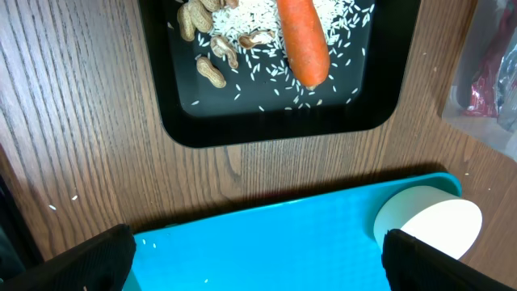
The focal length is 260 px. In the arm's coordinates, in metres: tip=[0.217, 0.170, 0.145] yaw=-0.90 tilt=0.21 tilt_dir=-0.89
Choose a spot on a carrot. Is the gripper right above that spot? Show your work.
Carrot: pixel (304, 35)
Going straight down, the gripper lands at: (222, 110)
Gap right in the picture ≈ 0.058 m
Gap up in the picture ≈ 0.062 m
Picture right, in the arm's axes = (cos(yaw), sin(yaw)) = (cos(-0.90), sin(-0.90)) = (0.622, -0.783)
Picture up, in the arm's axes = (-sin(yaw), cos(yaw)) = (0.783, 0.622)
Move = gap right · picture right + gap up · picture up = 0.058 · (0.622, -0.783) + 0.062 · (0.783, 0.622) = (0.085, -0.007) m
New position = tip + move = (0.217, 0.170) + (0.085, -0.007) = (0.302, 0.163) m
Length of the move = √(0.085² + (-0.007)²) = 0.085 m
Lined up (within 0.02 m)? 0.085 ≥ 0.02, so no
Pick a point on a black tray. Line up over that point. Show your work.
Black tray: pixel (224, 121)
Going straight down, the gripper lands at: (222, 110)
Gap right in the picture ≈ 0.002 m
Gap up in the picture ≈ -0.009 m
Picture right, in the arm's axes = (cos(yaw), sin(yaw)) = (cos(-0.90), sin(-0.90)) = (0.622, -0.783)
Picture up, in the arm's axes = (-sin(yaw), cos(yaw)) = (0.783, 0.622)
Move = gap right · picture right + gap up · picture up = 0.002 · (0.622, -0.783) + (-0.009) · (0.783, 0.622) = (-0.006, -0.007) m
New position = tip + move = (0.217, 0.170) + (-0.006, -0.007) = (0.211, 0.163) m
Length of the move = √((-0.006)² + (-0.007)²) = 0.009 m
Already lined up (within 0.02 m)? 0.009 < 0.02, so yes
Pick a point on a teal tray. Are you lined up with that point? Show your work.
Teal tray: pixel (296, 245)
Going straight down, the gripper lands at: (222, 110)
Gap right in the picture ≈ 0.082 m
Gap up in the picture ≈ -0.178 m
Picture right, in the arm's axes = (cos(yaw), sin(yaw)) = (cos(-0.90), sin(-0.90)) = (0.622, -0.783)
Picture up, in the arm's axes = (-sin(yaw), cos(yaw)) = (0.783, 0.622)
Move = gap right · picture right + gap up · picture up = 0.082 · (0.622, -0.783) + (-0.178) · (0.783, 0.622) = (-0.088, -0.175) m
New position = tip + move = (0.217, 0.170) + (-0.088, -0.175) = (0.129, -0.005) m
Length of the move = √((-0.088)² + (-0.175)²) = 0.196 m
Lined up (within 0.02 m)? 0.196 ≥ 0.02, so no
